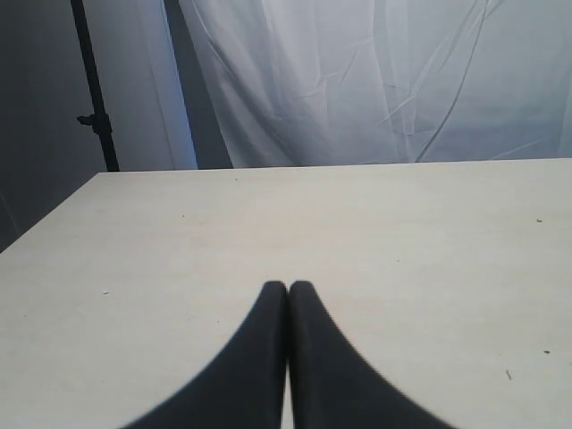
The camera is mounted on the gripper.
Looking at this photo, what's the depth of the surface at 96,197? Report lengths in mm. Number only.
660

Looking from the camera, how much further away is the surface at 353,155 than the surface at 551,237? Report lengths in mm. Number only.
376

Verify: the surface at 364,385 has smaller depth from the camera than the surface at 524,407. Return a boolean.
True

